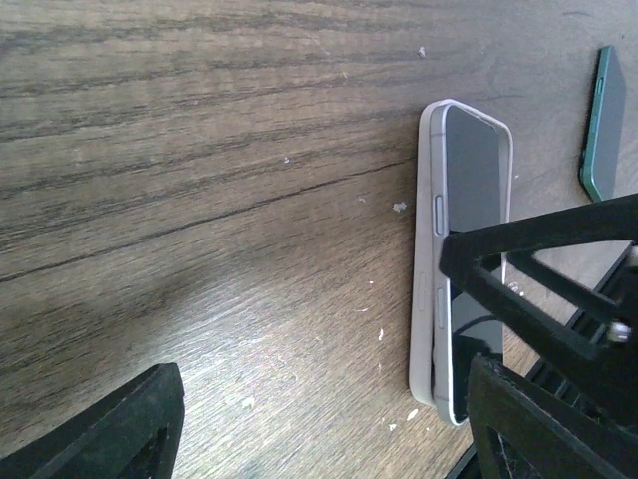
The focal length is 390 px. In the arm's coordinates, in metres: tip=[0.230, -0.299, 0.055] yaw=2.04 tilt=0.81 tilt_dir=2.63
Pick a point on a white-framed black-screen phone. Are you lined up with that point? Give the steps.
White-framed black-screen phone: pixel (473, 147)
Spot straight below the gripper: (233, 344)
Gap right in the image ≈ 0.122 m
Gap up in the image ≈ 0.079 m
Image right, in the arm's axes = (cos(yaw), sin(yaw)) = (cos(2.04), sin(2.04)) = (-0.452, 0.892)
Image up, in the arm's axes = (-sin(yaw), cos(yaw)) = (-0.892, -0.452)
Move = gap right * image right + gap up * image up = 0.122 * (-0.452, 0.892) + 0.079 * (-0.892, -0.452) = (-0.126, 0.073) m
Target = tip + move = (0.230, -0.299) + (-0.126, 0.073) = (0.104, -0.226) m
Distance to move = sqrt((-0.126)^2 + 0.073^2) = 0.146 m
Lined up (within 0.02 m)? 0.146 >= 0.02, so no
